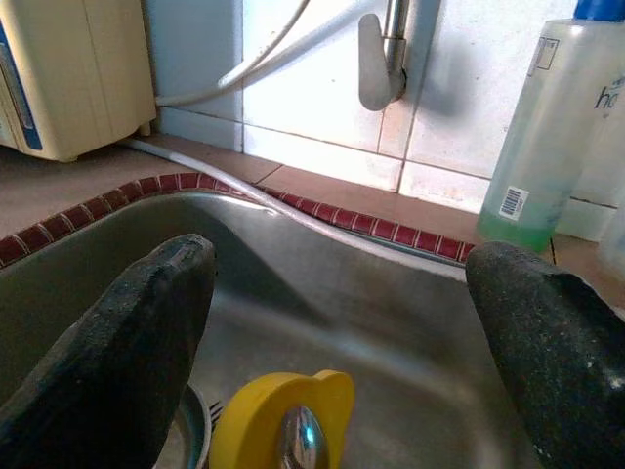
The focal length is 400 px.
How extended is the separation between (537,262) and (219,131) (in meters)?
0.441

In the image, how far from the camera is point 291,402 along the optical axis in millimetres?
289

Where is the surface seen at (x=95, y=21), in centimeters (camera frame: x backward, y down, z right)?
(-36.4, -19.2, -20.2)

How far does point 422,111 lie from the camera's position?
0.374 metres

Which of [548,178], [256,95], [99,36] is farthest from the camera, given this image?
[256,95]

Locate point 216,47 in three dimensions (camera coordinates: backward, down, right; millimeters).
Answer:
(-426, -196, -103)

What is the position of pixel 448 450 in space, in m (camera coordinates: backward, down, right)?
(-0.328, 0.190, 0.117)

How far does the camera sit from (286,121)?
43.5 centimetres

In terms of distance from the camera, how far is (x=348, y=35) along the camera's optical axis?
369 mm

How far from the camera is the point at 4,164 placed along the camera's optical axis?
0.394 metres

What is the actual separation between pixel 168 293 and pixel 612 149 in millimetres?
385

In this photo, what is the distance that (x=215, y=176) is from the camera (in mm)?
405

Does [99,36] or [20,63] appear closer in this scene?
[20,63]

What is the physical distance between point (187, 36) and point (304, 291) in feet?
1.015

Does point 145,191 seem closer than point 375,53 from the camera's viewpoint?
No

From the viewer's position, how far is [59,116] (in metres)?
0.353

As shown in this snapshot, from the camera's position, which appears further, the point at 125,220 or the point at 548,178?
the point at 125,220

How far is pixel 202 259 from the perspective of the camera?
0.088 meters

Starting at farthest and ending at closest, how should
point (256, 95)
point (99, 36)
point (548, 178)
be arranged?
point (256, 95) > point (99, 36) > point (548, 178)

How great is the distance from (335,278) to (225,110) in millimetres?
236

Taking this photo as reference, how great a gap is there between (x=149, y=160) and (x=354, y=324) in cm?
28.6

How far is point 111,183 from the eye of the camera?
15.09 inches

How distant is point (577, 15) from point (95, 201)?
1.346 ft
